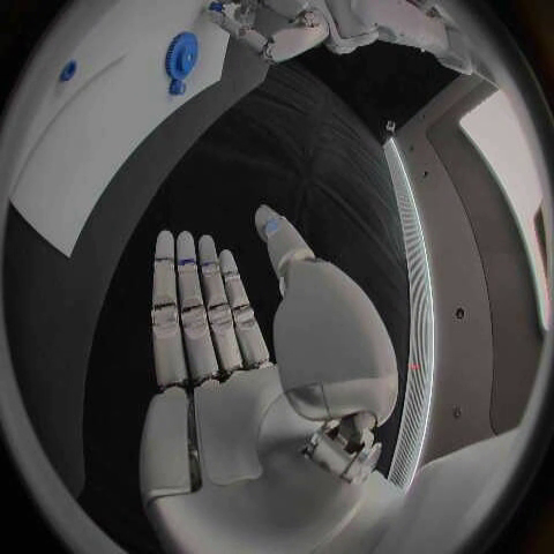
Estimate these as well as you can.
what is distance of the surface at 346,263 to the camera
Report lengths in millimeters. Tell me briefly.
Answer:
It's roughly 886mm from the lens.
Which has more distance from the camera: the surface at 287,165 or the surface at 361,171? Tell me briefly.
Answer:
The surface at 361,171 is farther.
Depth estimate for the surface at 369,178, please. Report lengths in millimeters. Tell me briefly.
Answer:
Roughly 1335mm.
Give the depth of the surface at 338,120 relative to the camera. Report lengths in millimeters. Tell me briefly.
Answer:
Close to 1410mm.
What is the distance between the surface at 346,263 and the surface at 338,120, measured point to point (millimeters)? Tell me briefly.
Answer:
They're about 1581mm apart.
